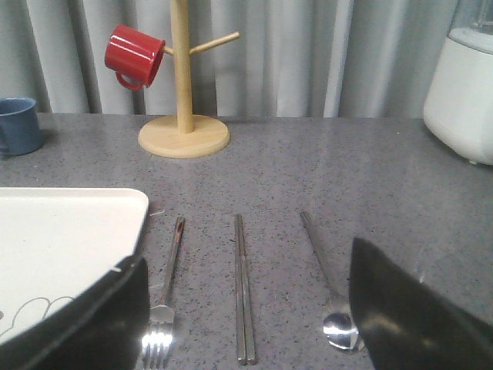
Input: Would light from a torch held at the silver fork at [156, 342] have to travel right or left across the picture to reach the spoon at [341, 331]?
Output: right
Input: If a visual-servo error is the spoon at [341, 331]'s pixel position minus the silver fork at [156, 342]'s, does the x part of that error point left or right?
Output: right
